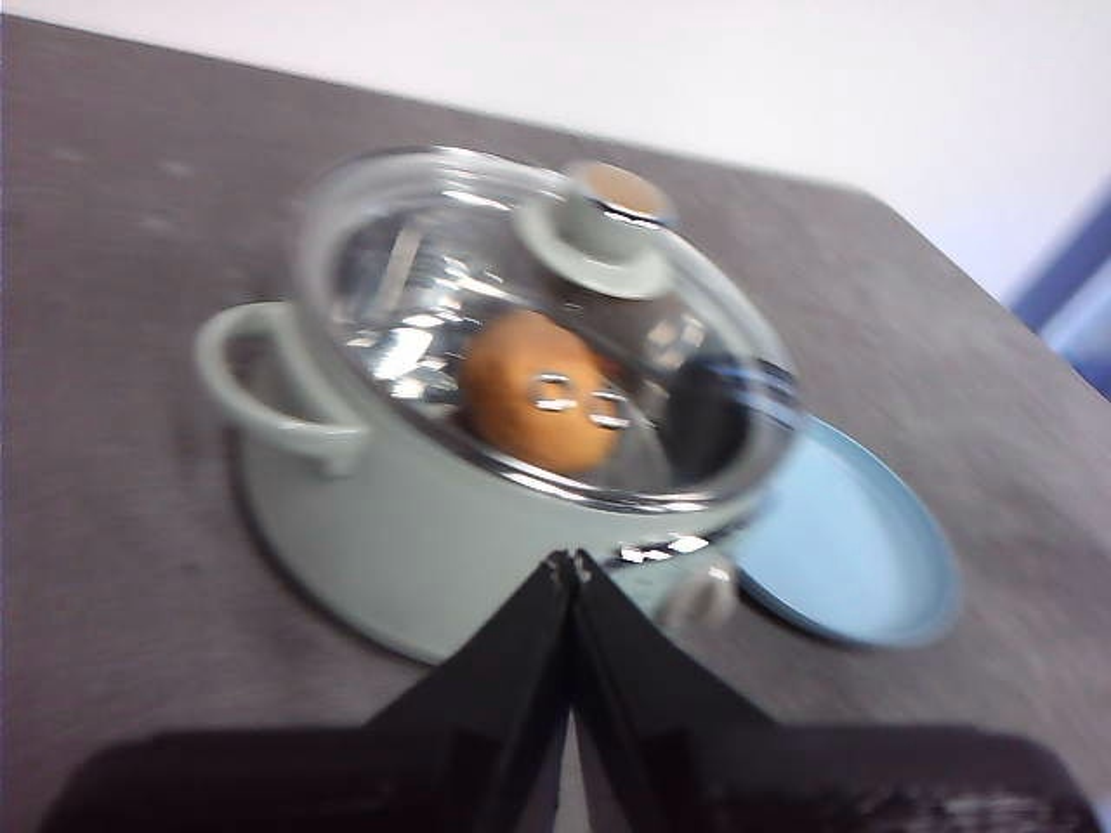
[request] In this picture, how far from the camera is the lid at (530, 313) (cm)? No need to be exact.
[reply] Close to 41 centimeters.
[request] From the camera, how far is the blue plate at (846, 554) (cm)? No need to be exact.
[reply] About 52 centimeters.
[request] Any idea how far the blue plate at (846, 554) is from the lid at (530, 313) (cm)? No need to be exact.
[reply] Roughly 27 centimeters in a straight line.
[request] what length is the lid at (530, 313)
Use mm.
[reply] Roughly 236 millimeters.
